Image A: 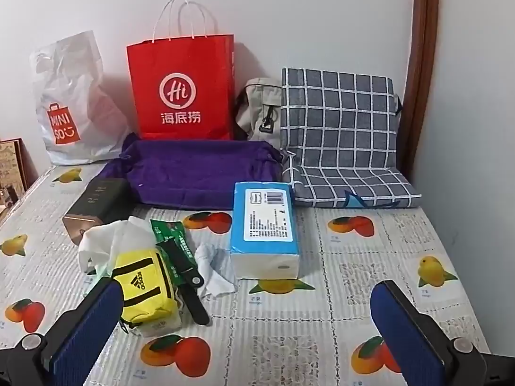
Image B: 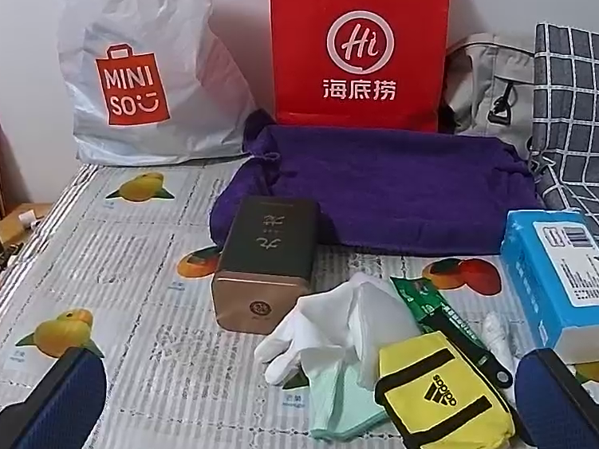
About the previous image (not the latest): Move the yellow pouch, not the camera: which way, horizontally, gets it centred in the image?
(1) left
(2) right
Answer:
2
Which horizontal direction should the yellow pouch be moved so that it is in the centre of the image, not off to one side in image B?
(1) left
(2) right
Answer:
1
